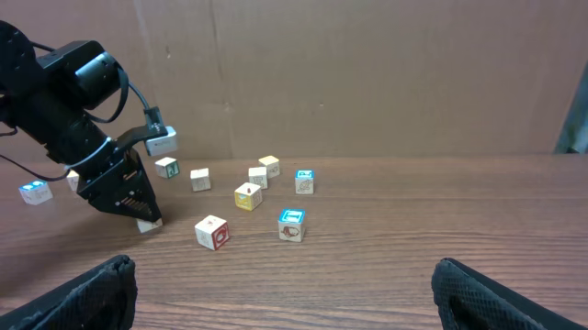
Q: How far is it from the fingertips to the bee cube at (290, 225)?
A: 29.3 centimeters
Q: Is the wooden cube at (211, 228) right of the gripper or left of it?
A: left
Q: How far ahead of the fingertips is the wooden cube at (211, 228), measured along the gripper's pointing direction?
A: 23.8 centimeters
